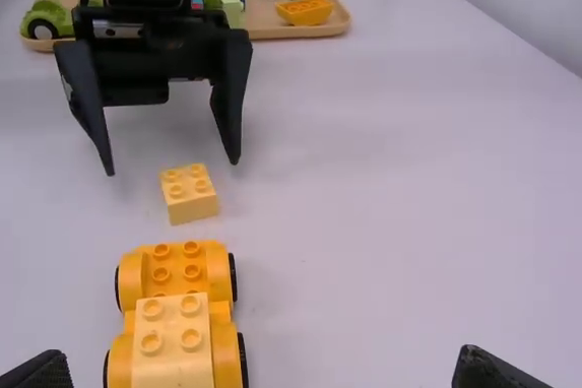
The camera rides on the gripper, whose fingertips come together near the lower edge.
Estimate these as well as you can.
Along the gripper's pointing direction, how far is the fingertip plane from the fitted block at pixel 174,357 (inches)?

2.0 inches

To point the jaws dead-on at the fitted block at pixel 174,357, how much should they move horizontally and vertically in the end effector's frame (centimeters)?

left: 3.5 centimeters; down: 4.6 centimeters

